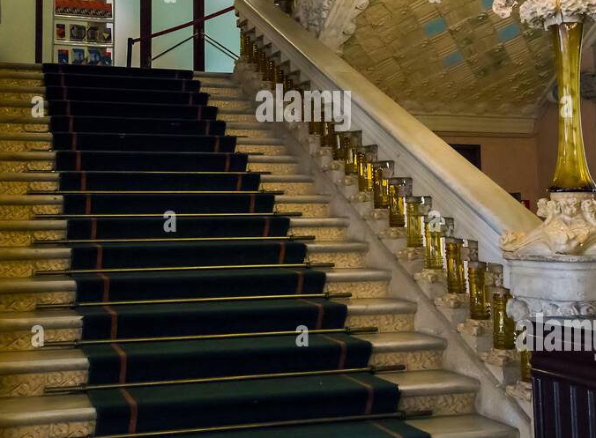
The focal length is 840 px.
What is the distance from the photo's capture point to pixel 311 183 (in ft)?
20.8

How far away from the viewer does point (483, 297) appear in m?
4.33

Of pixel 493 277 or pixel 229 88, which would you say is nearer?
pixel 493 277

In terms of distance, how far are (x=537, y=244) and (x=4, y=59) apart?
10.6 m

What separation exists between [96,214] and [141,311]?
1.22 m

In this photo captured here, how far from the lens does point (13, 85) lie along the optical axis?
24.2ft

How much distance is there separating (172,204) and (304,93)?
164 cm

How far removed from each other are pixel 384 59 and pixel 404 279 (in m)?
3.24

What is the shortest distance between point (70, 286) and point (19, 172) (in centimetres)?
151

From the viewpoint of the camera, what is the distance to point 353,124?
569 centimetres

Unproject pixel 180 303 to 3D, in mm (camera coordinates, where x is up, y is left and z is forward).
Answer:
(-470, 659, 4748)

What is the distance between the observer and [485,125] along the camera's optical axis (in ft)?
29.5

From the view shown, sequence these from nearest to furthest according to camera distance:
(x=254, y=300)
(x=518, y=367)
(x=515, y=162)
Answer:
(x=518, y=367), (x=254, y=300), (x=515, y=162)

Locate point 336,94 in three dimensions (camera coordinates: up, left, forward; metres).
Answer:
(0.89, -0.28, 5.95)

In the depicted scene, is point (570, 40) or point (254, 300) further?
point (254, 300)

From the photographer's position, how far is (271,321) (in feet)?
15.2

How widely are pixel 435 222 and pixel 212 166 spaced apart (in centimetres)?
225

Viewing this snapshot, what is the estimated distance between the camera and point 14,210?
210 inches

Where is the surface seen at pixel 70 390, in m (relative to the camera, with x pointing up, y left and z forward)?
(-0.80, 1.07, 4.01)

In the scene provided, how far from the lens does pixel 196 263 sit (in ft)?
16.9

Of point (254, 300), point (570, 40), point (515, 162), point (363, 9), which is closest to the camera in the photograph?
point (570, 40)

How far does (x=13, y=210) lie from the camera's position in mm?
5326

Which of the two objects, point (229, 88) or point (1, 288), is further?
point (229, 88)
